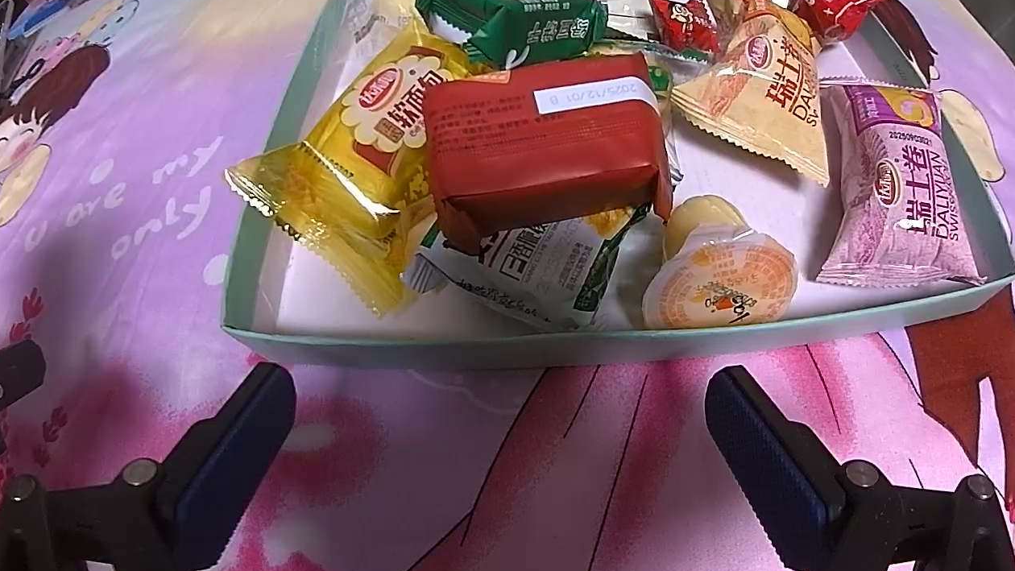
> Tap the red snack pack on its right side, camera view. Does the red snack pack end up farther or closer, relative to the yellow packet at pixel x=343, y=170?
Closer
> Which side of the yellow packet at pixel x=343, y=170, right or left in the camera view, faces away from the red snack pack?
Left
